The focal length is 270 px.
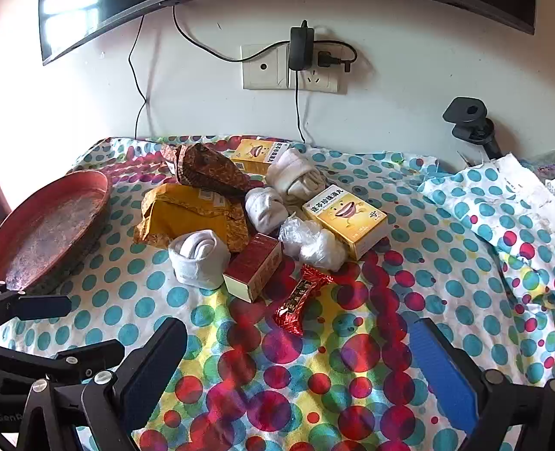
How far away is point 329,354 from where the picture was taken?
19.5cm

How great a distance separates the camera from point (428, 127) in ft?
1.280

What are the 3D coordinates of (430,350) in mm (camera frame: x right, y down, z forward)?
(57, 46, 79)

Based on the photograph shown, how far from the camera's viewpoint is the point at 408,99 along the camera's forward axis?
372mm

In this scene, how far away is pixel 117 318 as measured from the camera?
8.90 inches

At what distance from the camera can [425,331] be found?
3.37 inches

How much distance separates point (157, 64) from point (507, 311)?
70.6 cm

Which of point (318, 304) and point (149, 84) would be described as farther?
point (149, 84)

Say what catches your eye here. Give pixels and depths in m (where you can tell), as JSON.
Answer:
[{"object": "golden foil packet", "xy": [189, 214], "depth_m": 0.296}, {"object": "rolled white sock", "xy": [199, 257], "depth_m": 0.228}, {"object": "clear bag", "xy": [314, 243]}, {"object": "red candy wrapper", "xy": [302, 298], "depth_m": 0.219}, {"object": "yellow box", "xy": [347, 218], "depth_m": 0.269}, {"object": "dark red box", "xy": [254, 266], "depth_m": 0.237}]

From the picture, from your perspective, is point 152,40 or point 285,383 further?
point 152,40

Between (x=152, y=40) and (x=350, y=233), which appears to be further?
(x=152, y=40)

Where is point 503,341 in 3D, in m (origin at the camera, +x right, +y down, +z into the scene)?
(0.226, 0.113, 0.173)

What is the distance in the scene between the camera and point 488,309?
205 mm

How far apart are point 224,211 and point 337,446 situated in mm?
269

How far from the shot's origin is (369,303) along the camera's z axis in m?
0.223

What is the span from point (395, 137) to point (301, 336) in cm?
38.3

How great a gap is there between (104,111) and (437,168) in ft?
2.541

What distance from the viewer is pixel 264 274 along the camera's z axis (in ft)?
0.809
